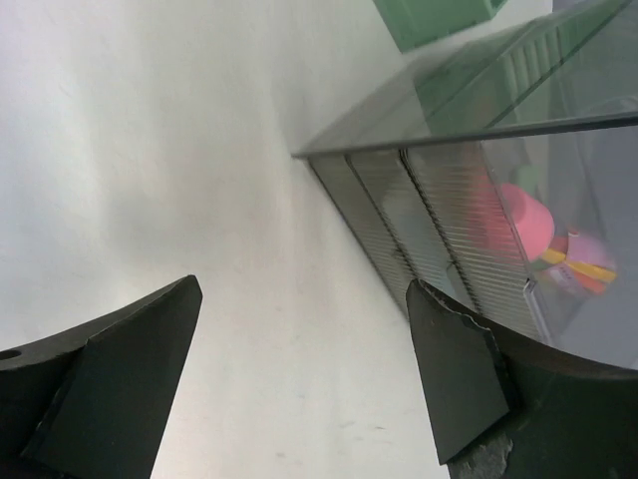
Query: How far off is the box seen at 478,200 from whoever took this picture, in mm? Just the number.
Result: 197
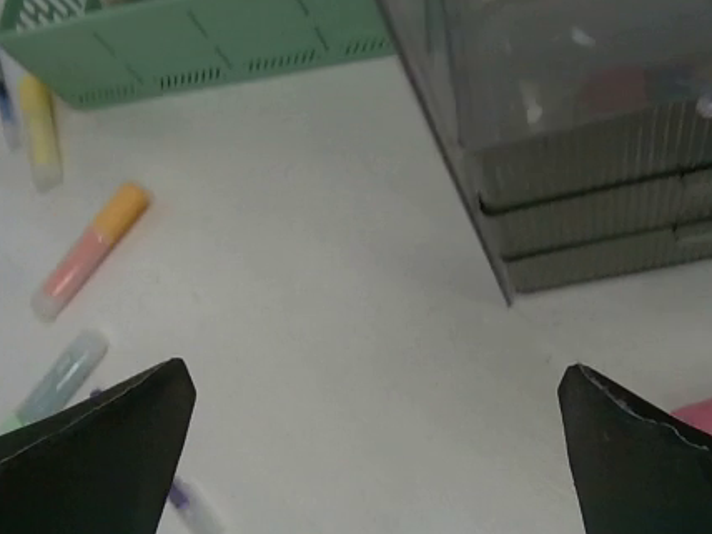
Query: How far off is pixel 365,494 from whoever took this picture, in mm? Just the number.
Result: 361
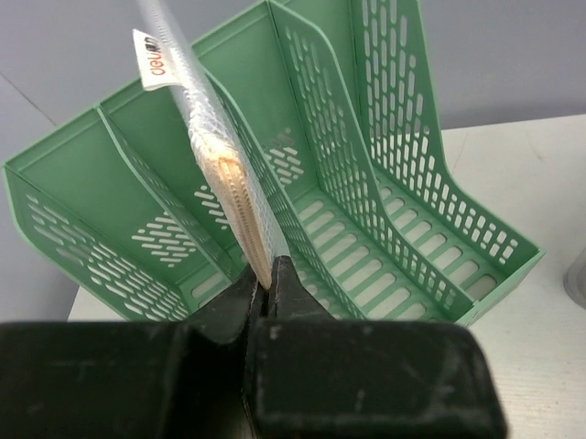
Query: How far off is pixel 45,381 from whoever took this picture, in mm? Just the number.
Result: 31
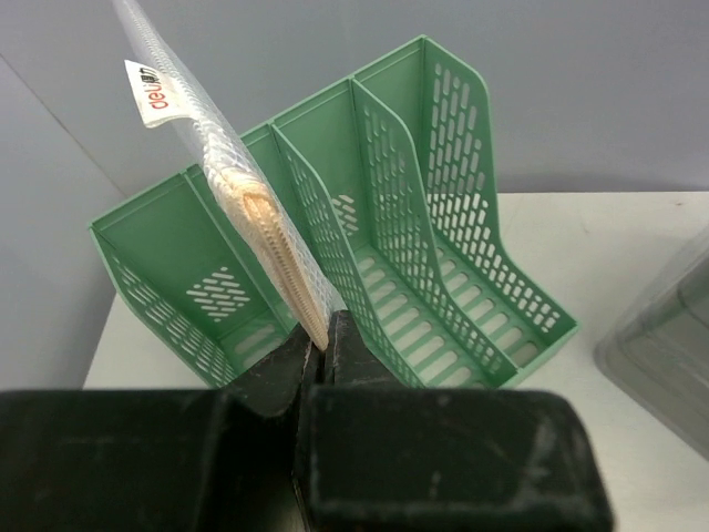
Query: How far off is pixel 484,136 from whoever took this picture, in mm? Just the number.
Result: 388
